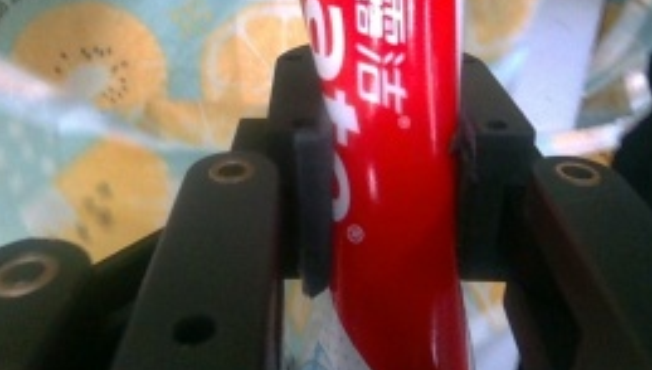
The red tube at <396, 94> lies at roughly 8.5cm from the camera.
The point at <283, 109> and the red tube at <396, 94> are 2.0cm apart.
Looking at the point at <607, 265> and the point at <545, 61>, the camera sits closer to the point at <607, 265>.
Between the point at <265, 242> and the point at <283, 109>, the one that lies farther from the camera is the point at <283, 109>.
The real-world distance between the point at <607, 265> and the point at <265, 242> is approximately 4.0cm.
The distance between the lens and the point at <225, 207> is 7.3cm.
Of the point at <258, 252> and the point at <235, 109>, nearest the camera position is the point at <258, 252>.
